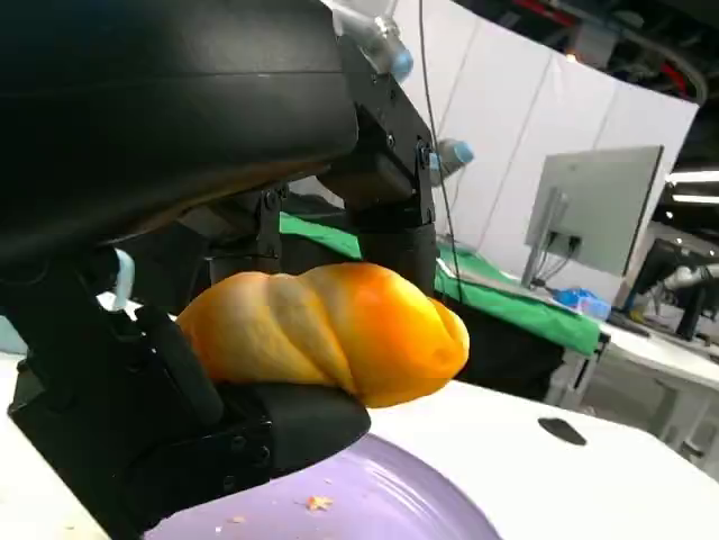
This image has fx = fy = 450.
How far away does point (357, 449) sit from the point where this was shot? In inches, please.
12.7 inches.
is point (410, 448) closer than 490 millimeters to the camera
Yes
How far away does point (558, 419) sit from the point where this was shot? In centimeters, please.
The camera is 57.1 centimeters from point (558, 419).
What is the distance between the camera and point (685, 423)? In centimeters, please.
Somewhere near 107.0 centimeters.
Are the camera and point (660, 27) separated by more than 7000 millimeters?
No
